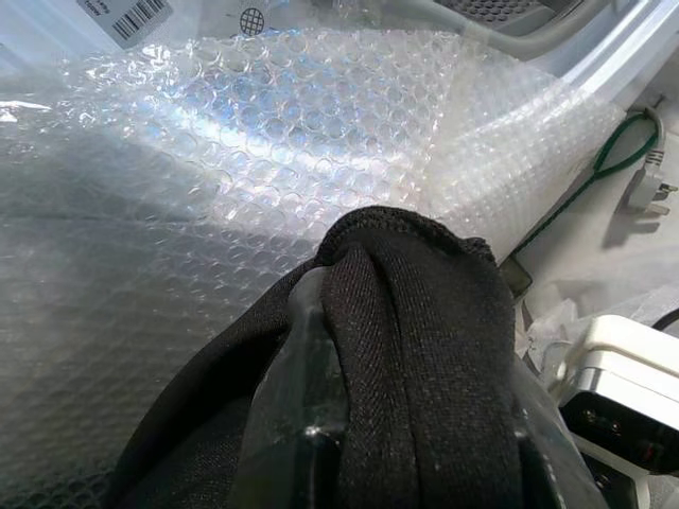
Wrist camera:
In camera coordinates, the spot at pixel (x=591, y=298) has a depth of 56.0 cm.
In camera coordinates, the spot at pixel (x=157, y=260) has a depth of 14.7 cm.
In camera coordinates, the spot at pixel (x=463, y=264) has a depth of 8.6 cm.
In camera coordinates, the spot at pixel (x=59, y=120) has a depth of 12.0 cm.
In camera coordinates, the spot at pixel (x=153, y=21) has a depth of 13.7 cm.
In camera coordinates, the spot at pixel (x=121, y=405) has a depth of 17.7 cm.
